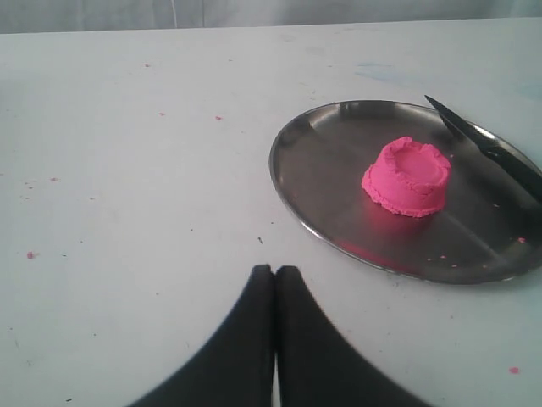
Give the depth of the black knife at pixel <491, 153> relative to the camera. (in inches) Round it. approx. 16 inches
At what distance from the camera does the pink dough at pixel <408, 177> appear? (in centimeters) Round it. approx. 35 centimeters
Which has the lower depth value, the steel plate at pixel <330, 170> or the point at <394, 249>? the point at <394, 249>
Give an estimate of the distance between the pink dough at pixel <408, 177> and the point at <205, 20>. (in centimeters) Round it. approx. 58 centimeters
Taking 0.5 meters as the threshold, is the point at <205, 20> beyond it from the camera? yes
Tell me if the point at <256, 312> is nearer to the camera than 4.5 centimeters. no
